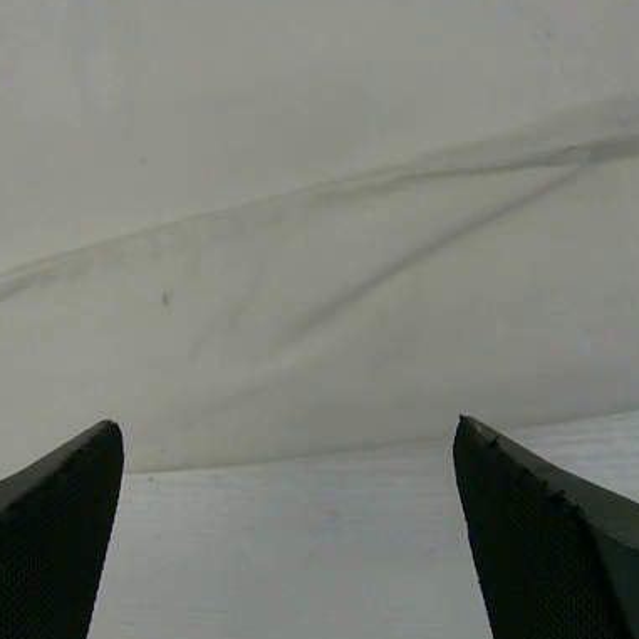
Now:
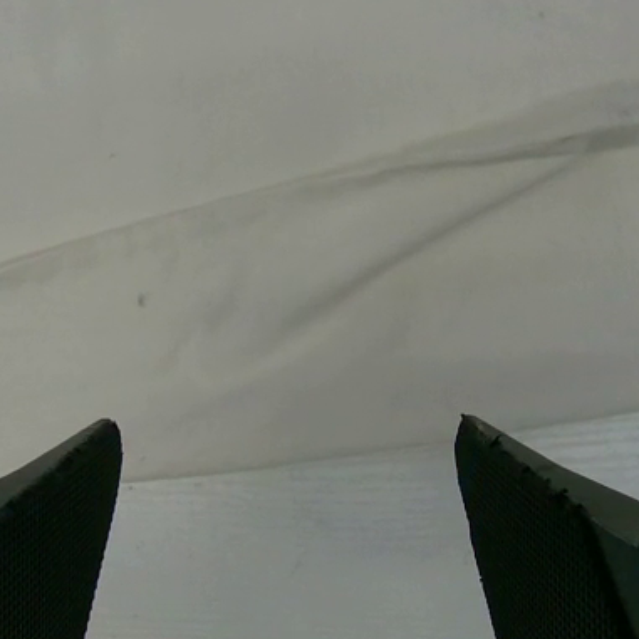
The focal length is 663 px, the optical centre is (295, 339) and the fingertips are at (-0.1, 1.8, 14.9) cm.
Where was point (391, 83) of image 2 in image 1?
[407, 96]
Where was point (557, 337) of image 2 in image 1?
[561, 338]
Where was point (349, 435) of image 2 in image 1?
[362, 430]
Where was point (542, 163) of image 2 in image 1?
[548, 172]
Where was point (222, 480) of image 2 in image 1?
[239, 472]
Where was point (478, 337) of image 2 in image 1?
[486, 337]
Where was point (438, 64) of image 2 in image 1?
[451, 79]
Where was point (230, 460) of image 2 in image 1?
[247, 453]
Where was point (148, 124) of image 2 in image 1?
[177, 134]
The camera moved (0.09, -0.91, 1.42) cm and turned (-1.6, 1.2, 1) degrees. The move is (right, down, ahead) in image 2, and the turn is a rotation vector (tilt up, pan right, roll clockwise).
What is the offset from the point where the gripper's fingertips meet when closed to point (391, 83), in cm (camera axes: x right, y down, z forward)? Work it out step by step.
In image 1: (407, 96)
Lens distortion: small
Without the rotation = (407, 96) rotated by (1.6, -1.2, -1) degrees = (389, 74)
Parallax in y = 74 - 83 = -9 px, too small to triangulate
Depth by eye ≈ 25.6 cm
Right of the camera = (x - centre x) × depth / focal length = (391 - 295) × 25.6 / 663 = 3.7 cm
Down from the camera = (y - centre y) × depth / focal length = (83 - 339) × 25.6 / 663 = -9.9 cm
From the fingertips = (right, down, depth) - fingertips = (3.7, -9.9, 25.6) - (-0.1, 1.8, 14.9) = (3.8, -11.7, 10.7) cm
Between the fingers? no
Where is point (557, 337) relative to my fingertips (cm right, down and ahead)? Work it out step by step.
In image 1: (561, 338)
Lens distortion: small
Without the rotation = (561, 338) rotated by (1.6, -1.2, -1) degrees = (545, 315)
Parallax in y = 315 - 337 = -22 px
Pixels from centre = 315 - 339 = -24 px
Depth = (focal length × move down - pixels from centre × move ahead) / parallax = (663 × (-0.91) - (-24) × 1.42) / (-22) = (-603.33 - (-34.08)) / (-22) = -569.25 / (-22) = 25.9 cm
Right of the camera = (x - centre x) × depth / focal length = (557 - 295) × 25.9 / 663 = 10.2 cm
Down from the camera = (y - centre y) × depth / focal length = (337 - 339) × 25.9 / 663 = -0.1 cm
From the fingertips = (right, down, depth) - fingertips = (10.2, -0.1, 25.9) - (-0.1, 1.8, 14.9) = (10.3, -1.9, 11.0) cm
Between the fingers? no
